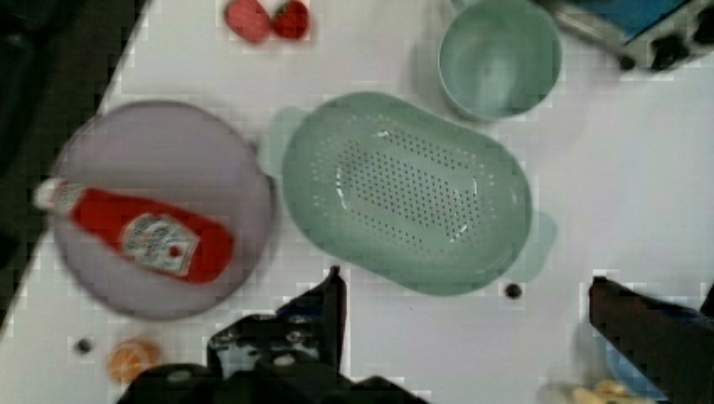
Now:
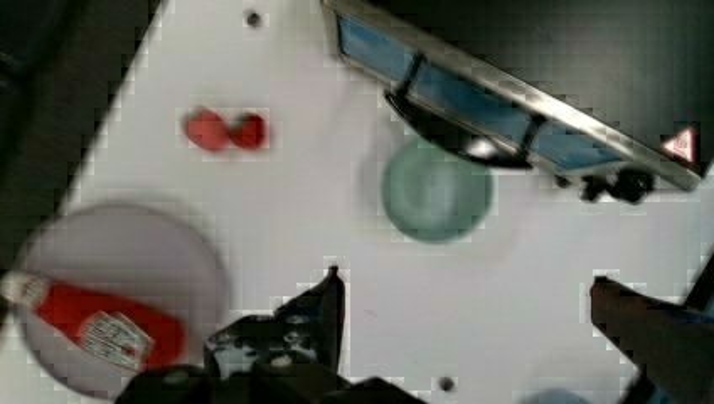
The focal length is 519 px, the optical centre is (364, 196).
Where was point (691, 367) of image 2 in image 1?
on the gripper
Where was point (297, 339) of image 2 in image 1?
on the gripper
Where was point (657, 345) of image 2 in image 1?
on the gripper
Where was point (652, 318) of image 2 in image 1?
on the gripper
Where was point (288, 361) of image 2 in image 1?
on the gripper
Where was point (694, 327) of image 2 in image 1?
on the gripper
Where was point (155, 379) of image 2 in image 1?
on the gripper
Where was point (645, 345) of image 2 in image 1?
on the gripper
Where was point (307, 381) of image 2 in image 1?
on the gripper
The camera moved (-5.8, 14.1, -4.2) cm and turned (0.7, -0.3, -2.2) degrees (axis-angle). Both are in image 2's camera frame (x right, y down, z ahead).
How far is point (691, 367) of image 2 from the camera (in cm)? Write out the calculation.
Same point in image 1: it moves with the camera, so can't triangulate
Estimated depth ≈ 12.1 cm
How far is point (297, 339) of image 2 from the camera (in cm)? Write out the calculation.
Same point in image 1: it moves with the camera, so can't triangulate
Estimated depth ≈ 11.4 cm
